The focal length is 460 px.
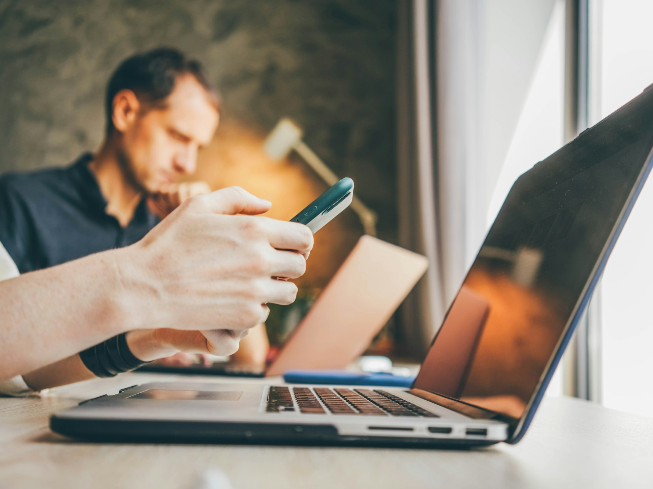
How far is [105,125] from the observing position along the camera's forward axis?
2.04m

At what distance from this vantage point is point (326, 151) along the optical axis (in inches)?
79.1

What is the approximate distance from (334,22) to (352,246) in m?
1.01

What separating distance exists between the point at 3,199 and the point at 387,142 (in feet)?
4.65

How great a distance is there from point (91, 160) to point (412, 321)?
1.29 m

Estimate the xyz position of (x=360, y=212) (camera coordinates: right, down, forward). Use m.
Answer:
(0.13, -0.13, 1.79)

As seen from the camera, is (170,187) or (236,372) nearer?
(236,372)

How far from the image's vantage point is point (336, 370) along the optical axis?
88 cm

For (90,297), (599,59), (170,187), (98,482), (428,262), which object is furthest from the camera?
(170,187)

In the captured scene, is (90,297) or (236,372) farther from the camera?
(236,372)

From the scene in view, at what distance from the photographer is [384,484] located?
0.85 ft

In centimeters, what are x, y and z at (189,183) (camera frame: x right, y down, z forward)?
(-57, -25, 195)

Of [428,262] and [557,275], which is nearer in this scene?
[557,275]

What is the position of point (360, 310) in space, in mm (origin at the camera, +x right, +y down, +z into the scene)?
(69, 134, 936)

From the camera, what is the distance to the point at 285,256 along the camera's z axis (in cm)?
40

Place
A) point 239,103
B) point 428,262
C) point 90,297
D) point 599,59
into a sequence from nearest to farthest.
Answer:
point 90,297, point 599,59, point 428,262, point 239,103

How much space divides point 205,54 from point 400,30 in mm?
856

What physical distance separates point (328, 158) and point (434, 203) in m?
0.69

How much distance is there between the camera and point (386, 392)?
21.9 inches

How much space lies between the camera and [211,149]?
2016mm

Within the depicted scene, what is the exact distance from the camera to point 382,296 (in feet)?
3.17

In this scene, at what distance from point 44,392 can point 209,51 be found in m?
1.83

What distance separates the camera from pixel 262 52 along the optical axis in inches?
81.0
